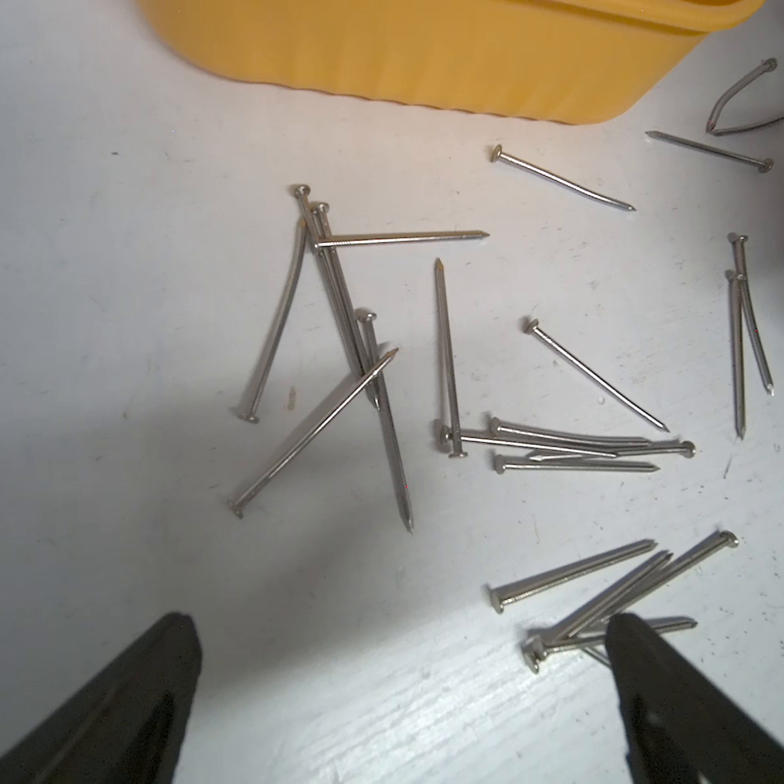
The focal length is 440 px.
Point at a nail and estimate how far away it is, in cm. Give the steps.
Pixel: (532, 325)
Edge pixels: (527, 322), (649, 423)
Apparent span = sqrt((649 - 527)^2 + (423 - 322)^2) = 158 px
Real span ≈ 6.8 cm
Distance = focal length * real span / apparent span = 440 * 6.8 / 158 = 18.9 cm
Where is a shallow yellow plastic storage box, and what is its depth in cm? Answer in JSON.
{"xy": [567, 61], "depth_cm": 16.4}
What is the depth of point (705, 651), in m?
0.174
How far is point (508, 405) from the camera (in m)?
0.173
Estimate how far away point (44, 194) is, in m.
0.146
